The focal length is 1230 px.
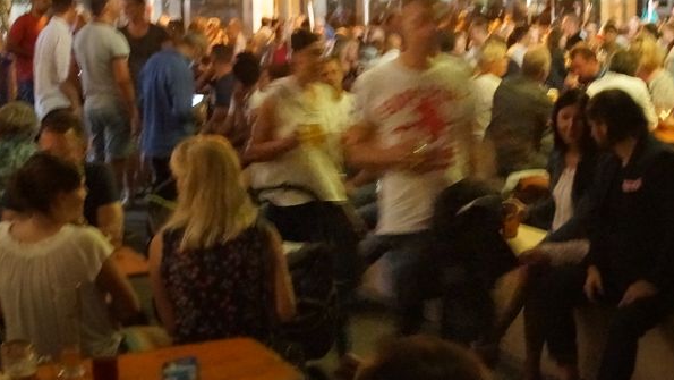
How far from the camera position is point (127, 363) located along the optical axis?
4301 millimetres

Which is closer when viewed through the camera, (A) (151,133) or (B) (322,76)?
(B) (322,76)

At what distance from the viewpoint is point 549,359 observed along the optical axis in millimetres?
6303

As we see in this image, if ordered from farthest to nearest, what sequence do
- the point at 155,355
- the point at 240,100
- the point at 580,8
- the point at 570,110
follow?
the point at 580,8 > the point at 240,100 > the point at 570,110 > the point at 155,355

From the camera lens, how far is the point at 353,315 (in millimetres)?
7885

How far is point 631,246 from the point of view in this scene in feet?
17.9

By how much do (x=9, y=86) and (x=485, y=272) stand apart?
368 inches

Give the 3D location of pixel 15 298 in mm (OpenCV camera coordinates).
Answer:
(-1210, 414, 4833)

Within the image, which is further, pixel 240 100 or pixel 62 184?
pixel 240 100

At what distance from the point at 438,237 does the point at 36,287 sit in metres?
1.62

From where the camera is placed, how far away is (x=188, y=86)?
10283 millimetres

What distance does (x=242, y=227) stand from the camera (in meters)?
4.89

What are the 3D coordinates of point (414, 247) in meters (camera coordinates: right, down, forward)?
(0.33, 0.25, 5.31)

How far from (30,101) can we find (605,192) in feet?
25.4

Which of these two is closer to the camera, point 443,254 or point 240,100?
point 443,254

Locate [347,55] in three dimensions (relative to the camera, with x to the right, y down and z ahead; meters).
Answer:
(0.12, -1.49, 13.69)

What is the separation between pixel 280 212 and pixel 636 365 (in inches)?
86.2

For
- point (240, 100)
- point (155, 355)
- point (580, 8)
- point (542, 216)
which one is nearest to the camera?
point (155, 355)

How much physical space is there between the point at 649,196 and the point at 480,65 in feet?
16.1

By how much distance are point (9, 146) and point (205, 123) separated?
16.3 ft

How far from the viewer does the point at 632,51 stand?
10496mm

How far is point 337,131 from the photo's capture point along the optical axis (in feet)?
23.0

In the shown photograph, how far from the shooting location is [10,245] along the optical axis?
4.88 m
